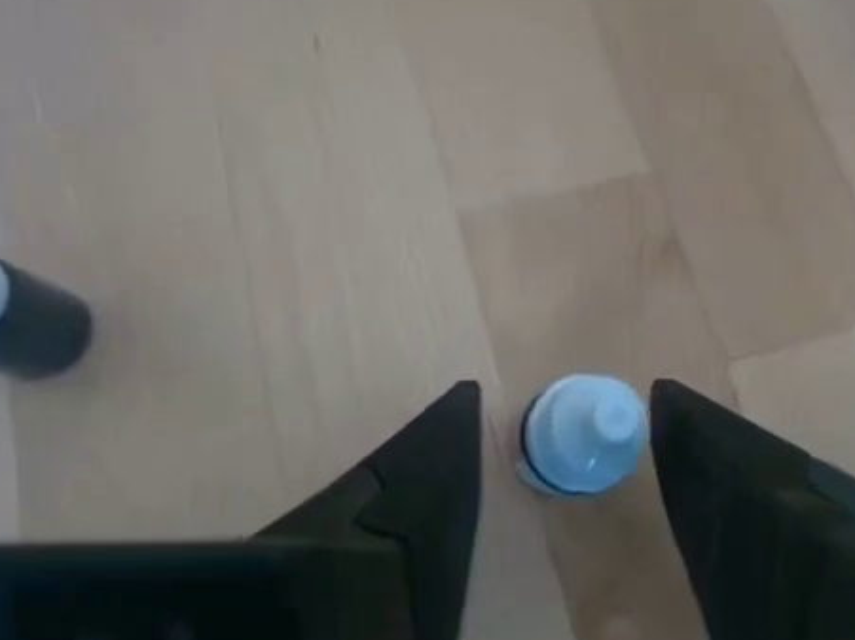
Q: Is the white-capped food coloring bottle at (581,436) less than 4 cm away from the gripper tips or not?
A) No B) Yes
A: B)
